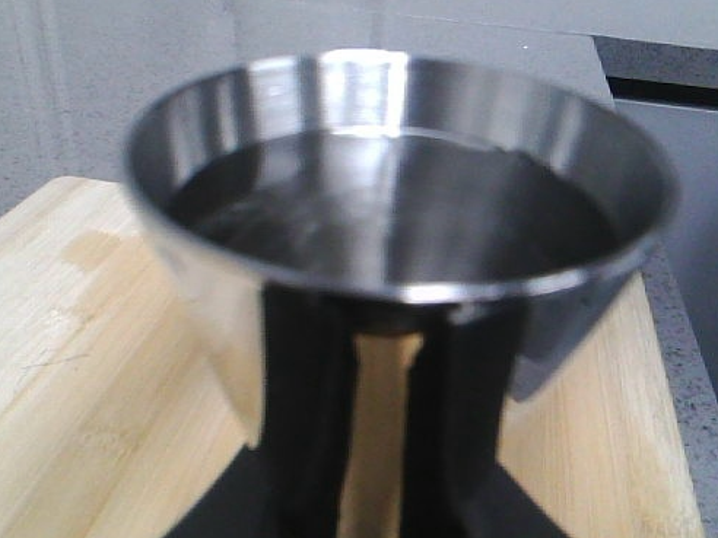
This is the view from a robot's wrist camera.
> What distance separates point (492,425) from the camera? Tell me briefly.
Approximately 0.074 metres.
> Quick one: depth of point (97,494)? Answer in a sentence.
Point (97,494) sits about 0.201 metres away.
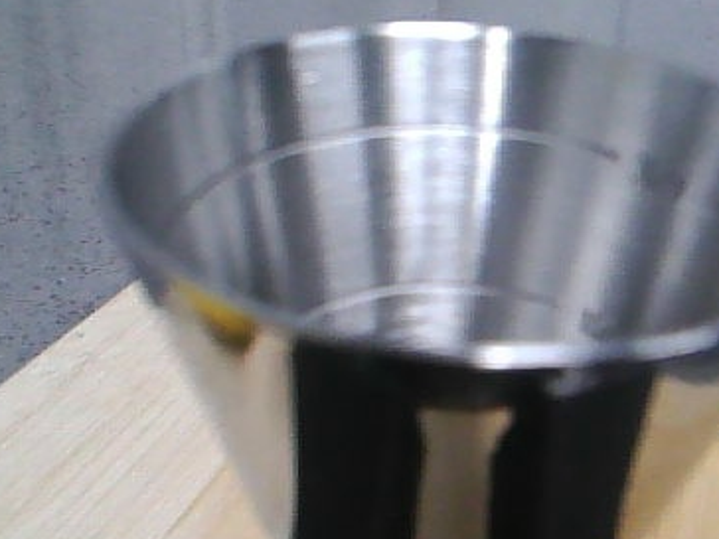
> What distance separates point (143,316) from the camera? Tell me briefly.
Approximately 0.308 metres.
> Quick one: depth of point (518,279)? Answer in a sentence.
Point (518,279) sits about 0.116 metres away.
